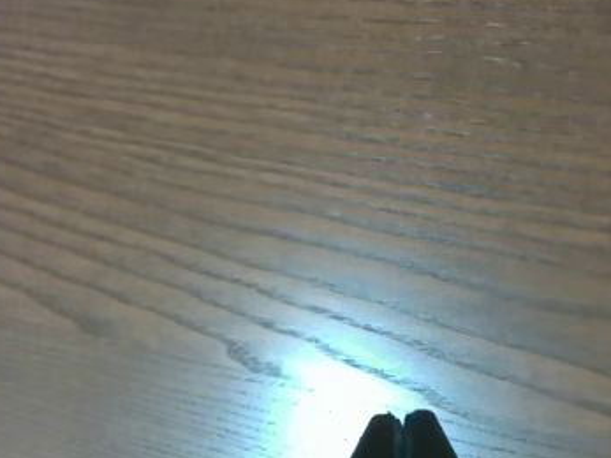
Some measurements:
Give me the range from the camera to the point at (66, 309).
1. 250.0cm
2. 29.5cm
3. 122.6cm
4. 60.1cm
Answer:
2.
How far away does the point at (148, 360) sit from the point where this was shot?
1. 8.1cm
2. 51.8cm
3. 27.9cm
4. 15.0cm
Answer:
3.
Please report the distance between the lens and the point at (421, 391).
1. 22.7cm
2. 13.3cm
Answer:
1.
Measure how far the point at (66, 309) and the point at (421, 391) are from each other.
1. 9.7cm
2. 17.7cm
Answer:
2.
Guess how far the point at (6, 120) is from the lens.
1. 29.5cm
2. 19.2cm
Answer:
1.
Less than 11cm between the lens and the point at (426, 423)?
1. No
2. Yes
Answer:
2.
